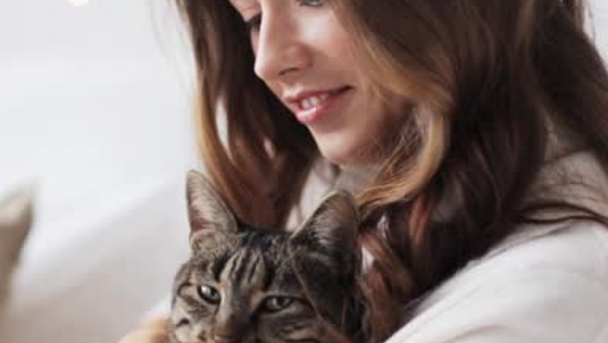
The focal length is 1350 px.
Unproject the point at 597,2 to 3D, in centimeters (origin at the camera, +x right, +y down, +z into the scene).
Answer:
(39, -23, 185)

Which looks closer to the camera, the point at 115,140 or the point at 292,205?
the point at 292,205

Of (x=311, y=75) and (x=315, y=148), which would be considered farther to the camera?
(x=315, y=148)

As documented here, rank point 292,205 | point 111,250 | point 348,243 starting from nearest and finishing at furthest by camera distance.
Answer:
point 348,243
point 292,205
point 111,250

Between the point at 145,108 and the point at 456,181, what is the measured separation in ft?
3.10

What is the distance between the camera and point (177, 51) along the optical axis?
2.14 metres

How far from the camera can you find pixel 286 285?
1.07 metres

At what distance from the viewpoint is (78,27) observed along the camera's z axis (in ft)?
7.55

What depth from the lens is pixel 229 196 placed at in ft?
4.44

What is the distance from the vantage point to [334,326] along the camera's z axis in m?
1.08

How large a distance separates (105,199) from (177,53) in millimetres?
302

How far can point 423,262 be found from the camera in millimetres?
1138

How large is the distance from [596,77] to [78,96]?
105cm

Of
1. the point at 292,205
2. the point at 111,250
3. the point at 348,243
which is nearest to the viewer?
the point at 348,243

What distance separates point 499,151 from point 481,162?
17 millimetres

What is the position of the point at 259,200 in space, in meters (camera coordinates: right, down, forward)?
(-0.05, 0.03, 1.37)

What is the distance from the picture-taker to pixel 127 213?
1.91 m

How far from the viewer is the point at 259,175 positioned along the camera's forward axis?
1.38 meters

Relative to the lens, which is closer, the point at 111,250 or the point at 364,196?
the point at 364,196

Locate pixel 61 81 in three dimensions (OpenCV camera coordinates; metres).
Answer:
(-0.38, -0.14, 2.09)

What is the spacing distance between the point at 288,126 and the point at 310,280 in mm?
351

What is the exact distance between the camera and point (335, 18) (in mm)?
1127

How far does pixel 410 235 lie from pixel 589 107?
0.64ft
